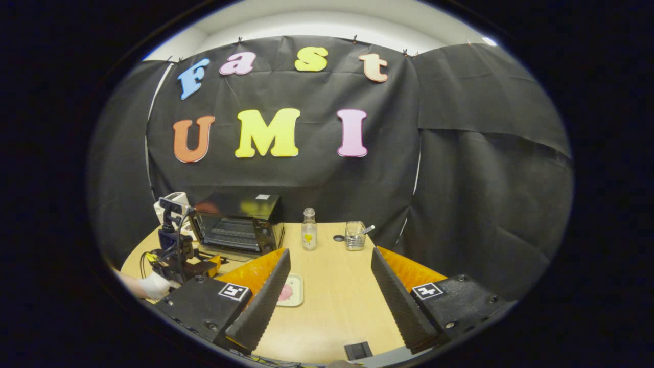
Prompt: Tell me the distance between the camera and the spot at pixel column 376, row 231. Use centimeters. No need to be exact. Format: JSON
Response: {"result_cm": 103}

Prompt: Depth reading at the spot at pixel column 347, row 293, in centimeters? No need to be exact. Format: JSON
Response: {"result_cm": 38}

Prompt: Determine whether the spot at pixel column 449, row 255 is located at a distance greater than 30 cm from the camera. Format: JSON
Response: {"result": true}

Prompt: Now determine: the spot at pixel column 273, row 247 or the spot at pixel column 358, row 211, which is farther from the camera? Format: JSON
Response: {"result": "spot at pixel column 358, row 211"}

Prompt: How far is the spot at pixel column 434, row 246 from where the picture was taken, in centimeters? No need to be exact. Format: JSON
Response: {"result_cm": 73}

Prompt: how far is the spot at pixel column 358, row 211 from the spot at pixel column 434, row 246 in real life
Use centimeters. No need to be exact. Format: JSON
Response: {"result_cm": 53}

